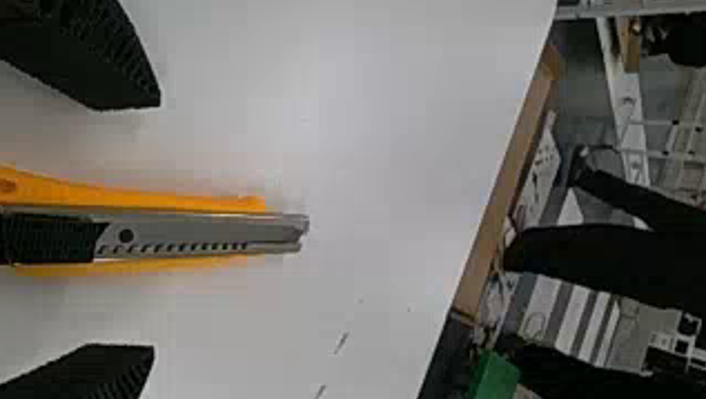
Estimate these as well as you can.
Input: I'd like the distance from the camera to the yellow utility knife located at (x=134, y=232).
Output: 17.2 centimetres.
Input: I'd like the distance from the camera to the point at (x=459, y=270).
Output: 42.8 centimetres.
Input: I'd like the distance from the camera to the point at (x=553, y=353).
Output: 294.2 centimetres.
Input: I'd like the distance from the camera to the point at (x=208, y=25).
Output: 20.2 centimetres.
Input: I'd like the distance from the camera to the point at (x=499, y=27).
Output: 40.7 centimetres.
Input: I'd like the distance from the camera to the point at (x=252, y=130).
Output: 22.9 centimetres.
